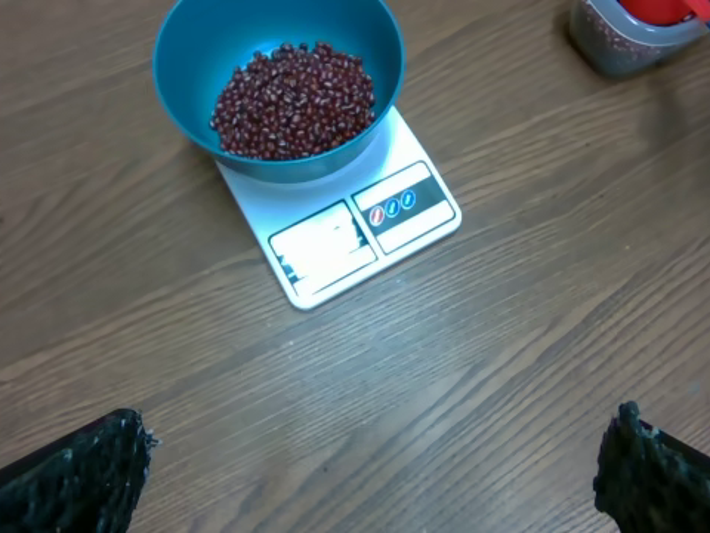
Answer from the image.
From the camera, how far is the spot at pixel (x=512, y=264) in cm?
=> 38.4
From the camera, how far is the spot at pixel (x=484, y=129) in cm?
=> 42.3
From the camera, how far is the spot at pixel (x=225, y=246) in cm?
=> 39.2
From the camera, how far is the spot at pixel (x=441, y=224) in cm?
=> 38.0
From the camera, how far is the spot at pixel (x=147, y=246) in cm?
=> 39.2
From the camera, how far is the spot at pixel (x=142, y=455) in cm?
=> 9.9
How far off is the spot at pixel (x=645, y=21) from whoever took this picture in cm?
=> 38.8
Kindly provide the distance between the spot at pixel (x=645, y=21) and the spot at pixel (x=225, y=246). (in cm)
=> 39.6
